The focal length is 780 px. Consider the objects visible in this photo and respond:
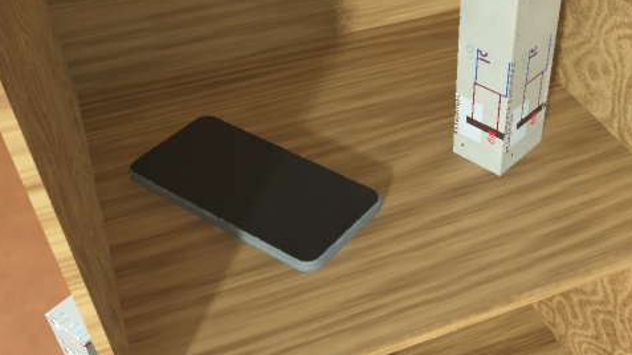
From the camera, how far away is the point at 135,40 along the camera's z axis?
1.957ft

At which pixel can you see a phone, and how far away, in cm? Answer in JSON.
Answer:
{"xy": [257, 191], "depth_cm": 49.3}

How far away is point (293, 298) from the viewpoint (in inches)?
17.13

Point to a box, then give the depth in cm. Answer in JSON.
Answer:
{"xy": [509, 17], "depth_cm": 42.6}

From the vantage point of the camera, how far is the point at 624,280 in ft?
1.82

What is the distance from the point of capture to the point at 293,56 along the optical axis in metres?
0.63

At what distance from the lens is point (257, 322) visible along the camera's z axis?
42.5 centimetres

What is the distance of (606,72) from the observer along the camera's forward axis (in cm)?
51.1
